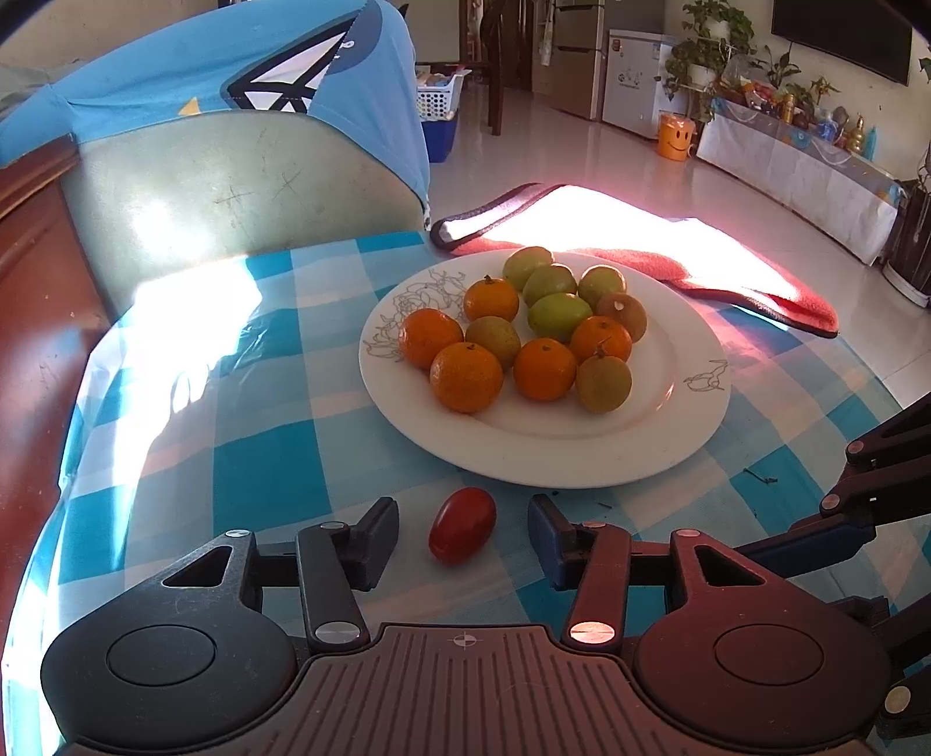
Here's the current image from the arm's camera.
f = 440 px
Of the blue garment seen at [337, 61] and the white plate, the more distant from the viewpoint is the blue garment.
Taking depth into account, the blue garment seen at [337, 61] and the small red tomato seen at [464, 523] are 13 in apart.
